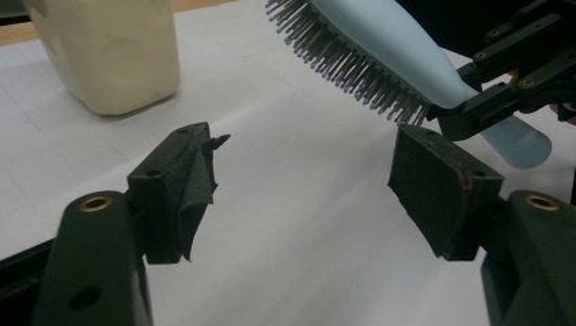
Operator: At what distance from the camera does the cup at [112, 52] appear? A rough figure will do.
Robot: 204mm.
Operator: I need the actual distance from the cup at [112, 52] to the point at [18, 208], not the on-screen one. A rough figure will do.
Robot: 116mm.
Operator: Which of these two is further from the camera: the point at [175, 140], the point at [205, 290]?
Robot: The point at [205, 290].
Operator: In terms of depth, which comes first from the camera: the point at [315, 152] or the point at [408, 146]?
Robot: The point at [408, 146].
